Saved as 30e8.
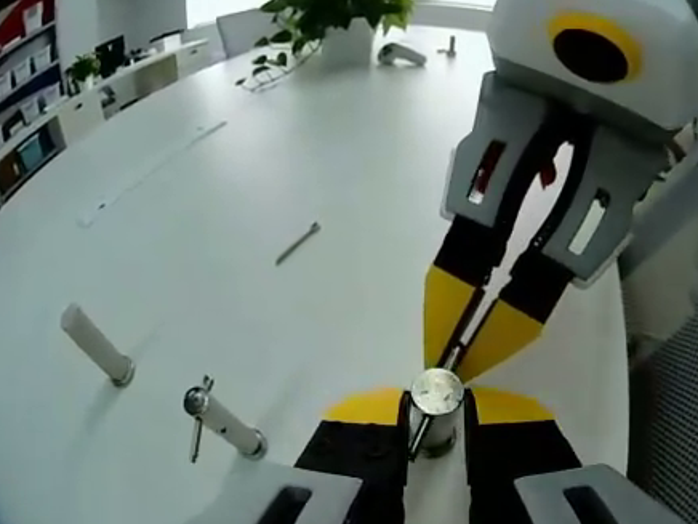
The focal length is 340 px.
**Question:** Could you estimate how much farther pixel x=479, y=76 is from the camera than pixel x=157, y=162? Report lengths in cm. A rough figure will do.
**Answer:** 21 cm

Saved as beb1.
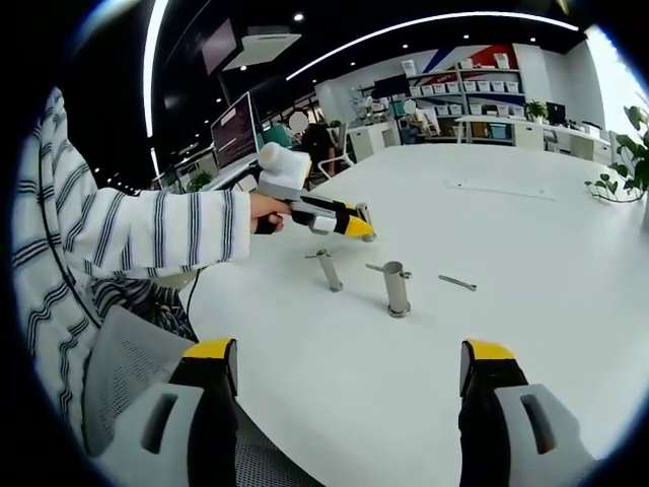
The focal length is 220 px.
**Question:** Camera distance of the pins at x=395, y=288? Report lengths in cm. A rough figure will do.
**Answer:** 20 cm

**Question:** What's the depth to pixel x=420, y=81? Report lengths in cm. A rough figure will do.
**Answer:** 367 cm

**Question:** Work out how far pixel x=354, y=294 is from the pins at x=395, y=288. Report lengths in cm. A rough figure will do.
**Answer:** 8 cm

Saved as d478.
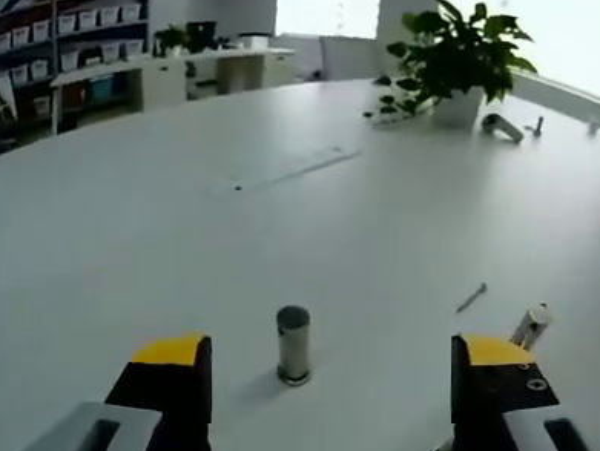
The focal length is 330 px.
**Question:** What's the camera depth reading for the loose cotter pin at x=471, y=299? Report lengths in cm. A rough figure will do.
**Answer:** 27 cm

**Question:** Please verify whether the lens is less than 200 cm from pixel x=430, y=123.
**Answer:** Yes

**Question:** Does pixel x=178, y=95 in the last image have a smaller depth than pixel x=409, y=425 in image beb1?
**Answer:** No

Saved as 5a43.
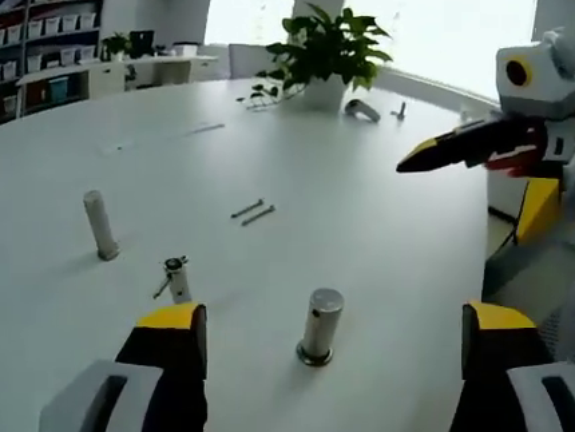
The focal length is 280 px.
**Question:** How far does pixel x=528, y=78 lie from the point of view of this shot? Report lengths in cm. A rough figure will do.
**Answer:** 14 cm

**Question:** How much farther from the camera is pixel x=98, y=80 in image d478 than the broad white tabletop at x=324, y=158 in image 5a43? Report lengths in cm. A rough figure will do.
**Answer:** 311 cm

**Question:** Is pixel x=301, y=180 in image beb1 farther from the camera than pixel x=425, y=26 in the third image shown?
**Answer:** No

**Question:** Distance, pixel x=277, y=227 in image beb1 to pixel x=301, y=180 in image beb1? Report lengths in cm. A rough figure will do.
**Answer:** 8 cm

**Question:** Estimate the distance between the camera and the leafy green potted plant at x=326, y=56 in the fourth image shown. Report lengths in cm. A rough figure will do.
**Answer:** 78 cm

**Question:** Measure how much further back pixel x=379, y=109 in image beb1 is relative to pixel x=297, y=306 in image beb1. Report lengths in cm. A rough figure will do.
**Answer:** 347 cm

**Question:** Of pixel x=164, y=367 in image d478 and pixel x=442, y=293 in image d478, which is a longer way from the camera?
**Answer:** Pixel x=442, y=293 in image d478

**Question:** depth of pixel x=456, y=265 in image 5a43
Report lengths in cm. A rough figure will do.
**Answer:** 29 cm

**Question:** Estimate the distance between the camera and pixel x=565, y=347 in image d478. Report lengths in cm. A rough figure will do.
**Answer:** 21 cm

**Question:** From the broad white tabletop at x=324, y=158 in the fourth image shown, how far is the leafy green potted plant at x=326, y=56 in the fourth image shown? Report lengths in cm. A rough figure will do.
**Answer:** 47 cm

